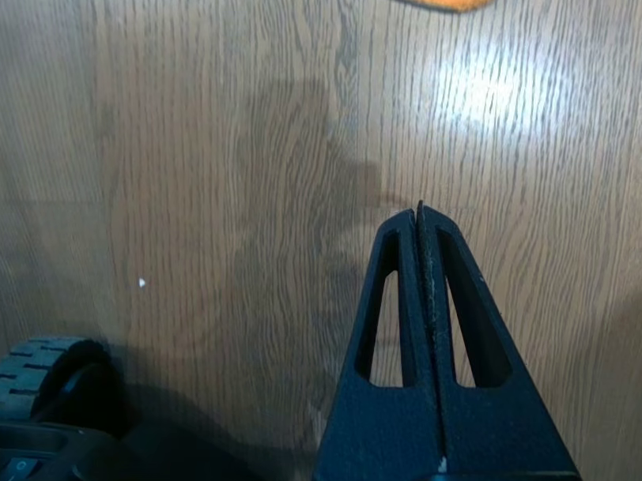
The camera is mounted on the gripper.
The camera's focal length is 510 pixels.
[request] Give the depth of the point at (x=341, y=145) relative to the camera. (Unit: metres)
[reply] About 0.48 m
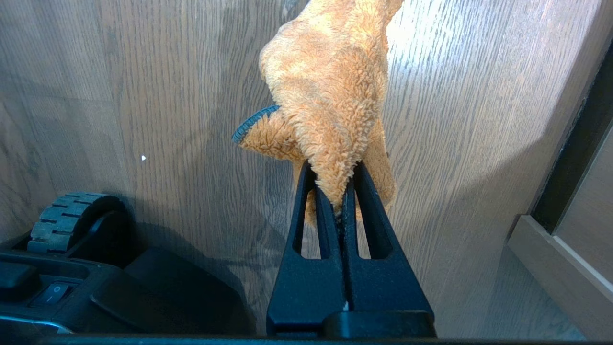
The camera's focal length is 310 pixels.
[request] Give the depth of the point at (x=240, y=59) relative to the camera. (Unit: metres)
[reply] About 0.40 m
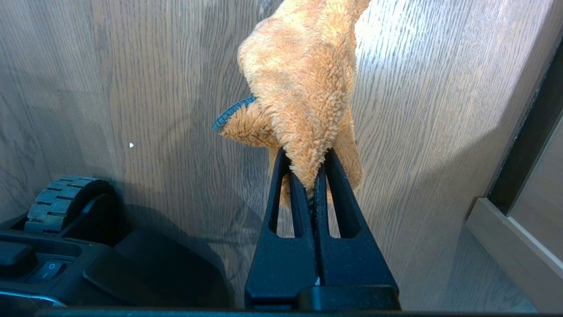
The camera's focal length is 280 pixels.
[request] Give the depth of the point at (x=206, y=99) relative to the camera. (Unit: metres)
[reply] About 0.43 m
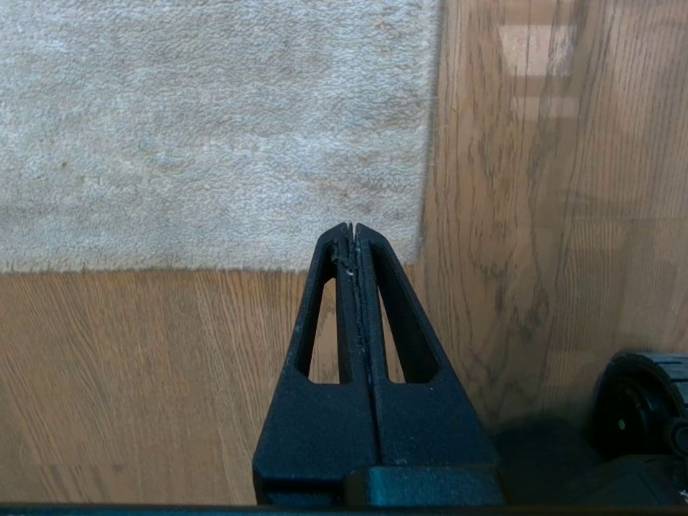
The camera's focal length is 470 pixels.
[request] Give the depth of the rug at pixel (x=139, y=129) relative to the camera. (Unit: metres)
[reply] About 0.41 m
